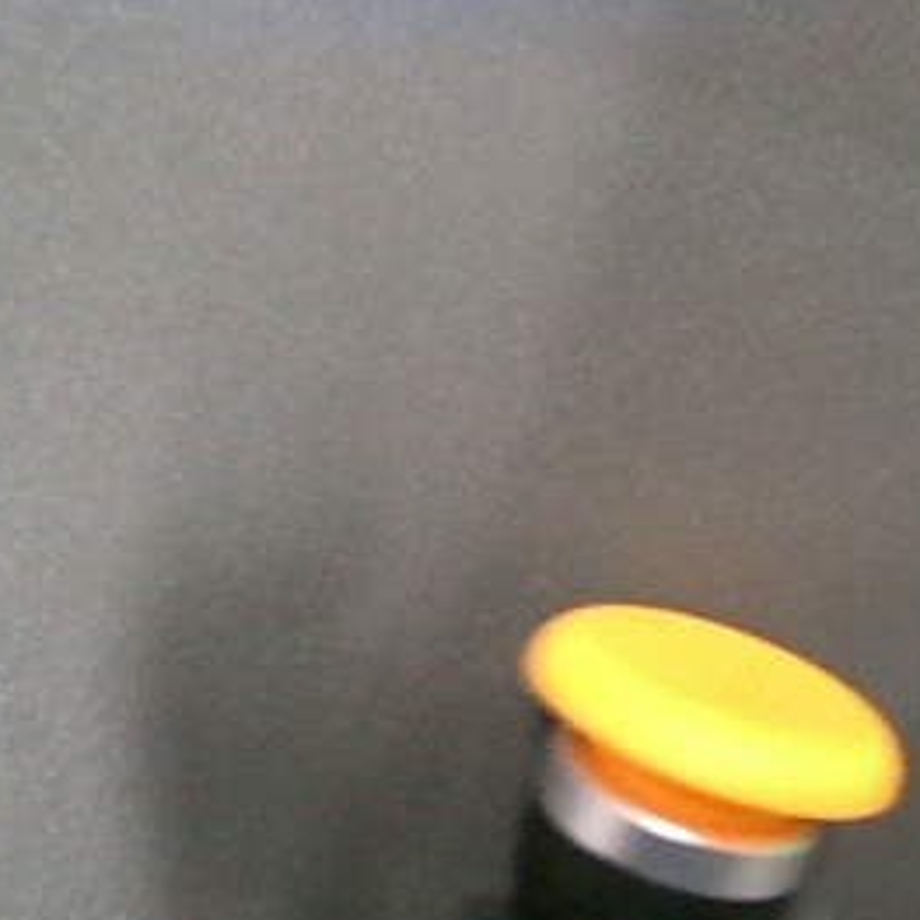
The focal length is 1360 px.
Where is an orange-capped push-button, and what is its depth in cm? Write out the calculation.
Pixel: (694, 718)
Edges: (525, 650), (893, 804)
Size in the image = sqrt((893 - 525)**2 + (804 - 650)**2) = 399 px
True size ~ 3.9 cm
Depth = focal length * true size / size in the image = 1360 * 3.9 / 399 = 13.3 cm
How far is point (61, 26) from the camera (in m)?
0.128
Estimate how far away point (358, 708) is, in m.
0.149
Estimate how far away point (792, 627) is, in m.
0.158
